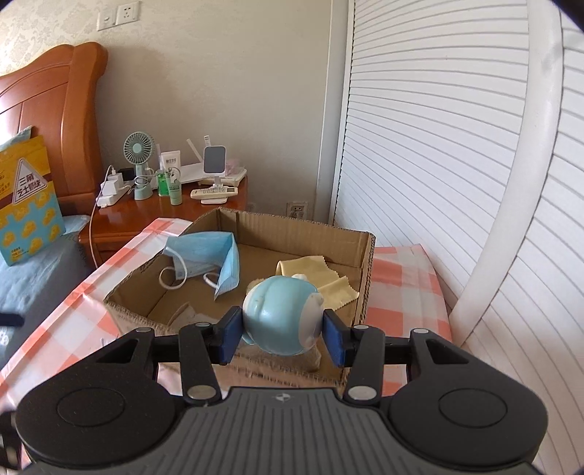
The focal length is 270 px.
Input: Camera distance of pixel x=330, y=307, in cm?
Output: 32.8 cm
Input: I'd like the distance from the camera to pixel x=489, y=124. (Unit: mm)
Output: 269 mm
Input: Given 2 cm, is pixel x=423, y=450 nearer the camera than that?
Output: No
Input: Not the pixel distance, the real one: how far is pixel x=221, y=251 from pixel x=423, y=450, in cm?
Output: 35.3 cm
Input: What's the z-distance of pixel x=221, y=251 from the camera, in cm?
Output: 36.9 cm
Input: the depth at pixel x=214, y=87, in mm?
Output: 795 mm
